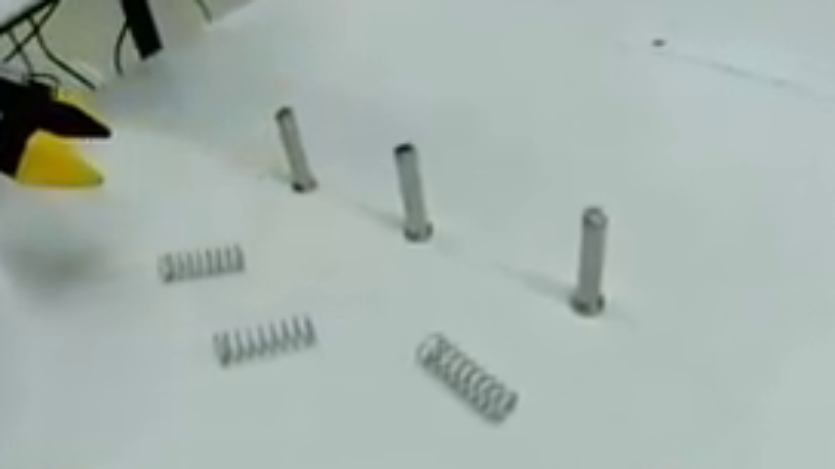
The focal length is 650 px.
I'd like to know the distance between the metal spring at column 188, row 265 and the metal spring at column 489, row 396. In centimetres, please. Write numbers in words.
twenty centimetres
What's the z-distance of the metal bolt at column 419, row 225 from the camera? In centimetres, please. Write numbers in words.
thirty-six centimetres
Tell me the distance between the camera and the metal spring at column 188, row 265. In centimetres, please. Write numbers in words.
thirty-nine centimetres
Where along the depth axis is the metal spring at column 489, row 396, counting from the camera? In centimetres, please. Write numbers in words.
twenty-seven centimetres
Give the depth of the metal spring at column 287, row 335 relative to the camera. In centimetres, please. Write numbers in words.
thirty-three centimetres
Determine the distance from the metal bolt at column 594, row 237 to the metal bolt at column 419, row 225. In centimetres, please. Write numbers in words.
eleven centimetres
